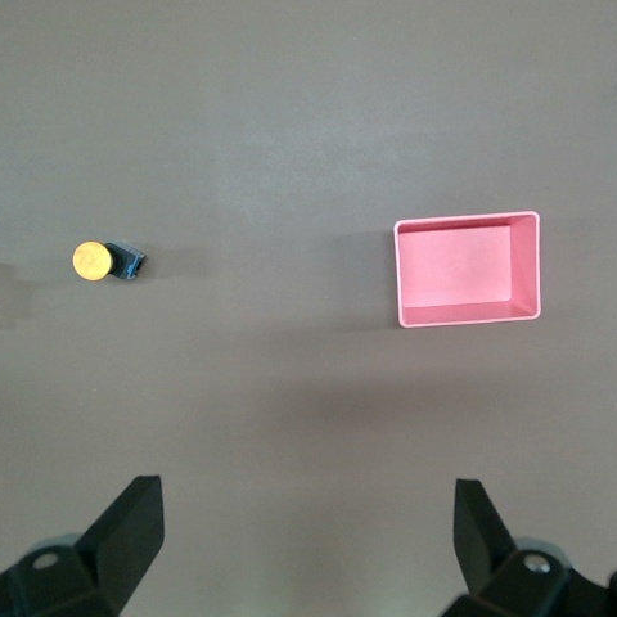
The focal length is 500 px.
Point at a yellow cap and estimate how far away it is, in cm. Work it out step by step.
Location: (93, 260)
Edge pixels: (73, 260), (112, 260)
Apparent size = 112 − 73 = 39 px
Real size ≈ 3.9 cm
Distance = focal length × real size / apparent size = 500 × 3.9 / 39 = 50.0 cm
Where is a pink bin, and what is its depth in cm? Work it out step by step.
Location: (467, 269)
Edge pixels: (397, 274), (539, 265)
Apparent size = √((539 − 397)² + (274 − 265)²) = 142 px
Real size ≈ 15.2 cm
Distance = focal length × real size / apparent size = 500 × 15.2 / 142 = 53.5 cm
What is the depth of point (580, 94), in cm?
53.6
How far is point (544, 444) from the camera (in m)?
0.599
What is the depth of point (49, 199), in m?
0.564
